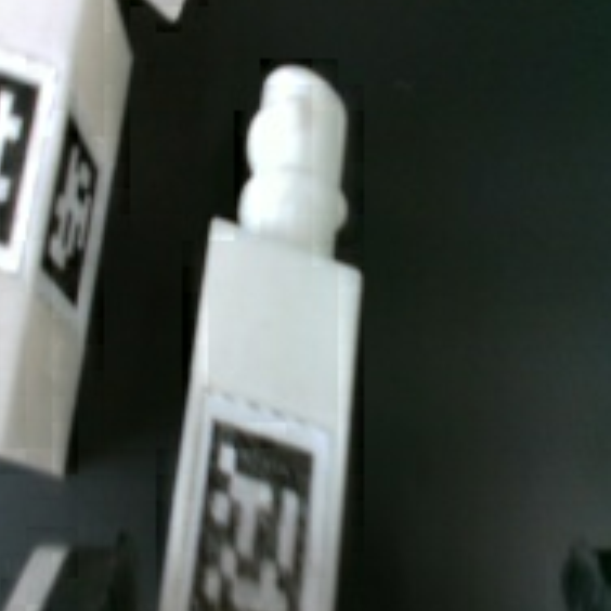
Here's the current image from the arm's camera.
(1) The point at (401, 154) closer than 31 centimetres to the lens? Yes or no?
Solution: yes
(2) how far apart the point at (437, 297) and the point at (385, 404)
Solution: 2.2 centimetres
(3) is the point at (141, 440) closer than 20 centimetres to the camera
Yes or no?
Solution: yes
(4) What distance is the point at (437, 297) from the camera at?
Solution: 13.5 centimetres
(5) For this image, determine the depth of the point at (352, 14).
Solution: 14.6 centimetres
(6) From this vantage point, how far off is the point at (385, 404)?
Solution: 13.0 centimetres
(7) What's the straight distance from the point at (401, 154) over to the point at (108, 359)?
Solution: 8.2 centimetres
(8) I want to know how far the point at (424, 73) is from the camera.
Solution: 14.5 centimetres
